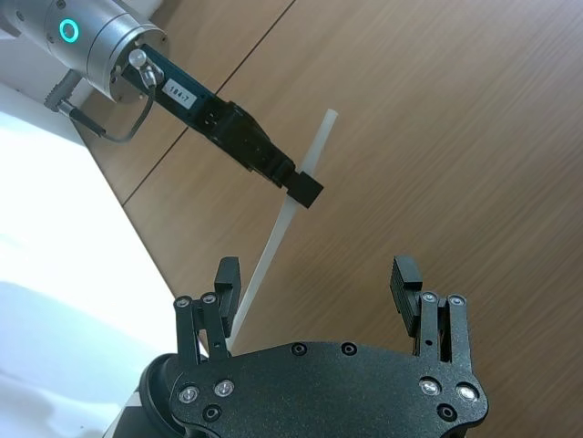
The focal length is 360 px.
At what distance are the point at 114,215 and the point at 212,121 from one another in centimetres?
55.2

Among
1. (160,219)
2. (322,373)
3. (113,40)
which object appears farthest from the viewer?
(160,219)

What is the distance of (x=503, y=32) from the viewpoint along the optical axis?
1.606 feet

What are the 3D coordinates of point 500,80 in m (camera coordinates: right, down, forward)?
(0.276, -0.183, 0.471)

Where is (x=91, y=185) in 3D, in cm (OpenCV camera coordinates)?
(-41.0, -6.7, 72.3)

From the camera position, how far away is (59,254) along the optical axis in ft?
1.597

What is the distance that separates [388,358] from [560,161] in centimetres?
42.3

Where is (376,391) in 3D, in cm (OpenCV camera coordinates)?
(2.5, 5.2, 10.6)

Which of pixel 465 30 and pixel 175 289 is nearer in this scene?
pixel 465 30

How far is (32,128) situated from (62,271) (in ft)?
1.478

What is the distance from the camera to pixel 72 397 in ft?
1.111

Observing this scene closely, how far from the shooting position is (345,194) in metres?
0.522

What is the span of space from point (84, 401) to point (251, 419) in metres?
0.334

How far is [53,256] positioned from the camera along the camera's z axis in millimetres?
475

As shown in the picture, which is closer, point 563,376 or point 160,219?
point 563,376

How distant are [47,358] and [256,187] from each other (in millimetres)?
361

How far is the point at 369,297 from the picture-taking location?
1.530 ft

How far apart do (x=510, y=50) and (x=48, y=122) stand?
935 millimetres

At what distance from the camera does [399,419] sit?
9.9 centimetres

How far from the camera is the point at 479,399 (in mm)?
104

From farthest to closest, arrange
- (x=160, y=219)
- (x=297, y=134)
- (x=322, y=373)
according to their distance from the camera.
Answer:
(x=160, y=219) → (x=297, y=134) → (x=322, y=373)

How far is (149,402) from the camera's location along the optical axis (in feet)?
0.909

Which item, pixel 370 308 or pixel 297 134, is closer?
pixel 370 308
